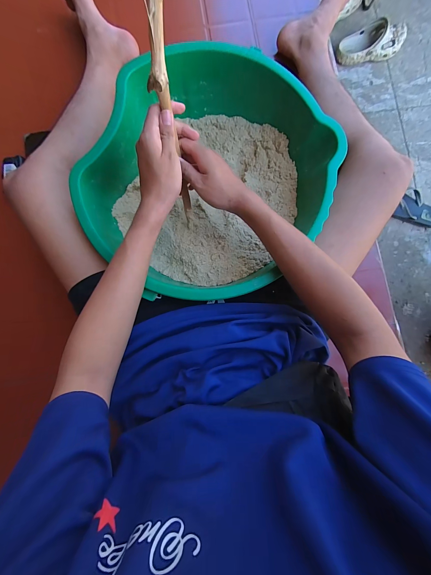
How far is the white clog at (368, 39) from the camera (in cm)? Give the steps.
Edge pixels: (338, 63), (406, 25)
Physical span: about 30.7 cm
Span in pixels = sqrt((406 - 338)^2 + (63 - 25)^2) = 78 px
Focal length: about 240 px
Distance from the camera = focal length * physical span / span in pixels = 240 * 30.7 / 78 = 94.5 cm
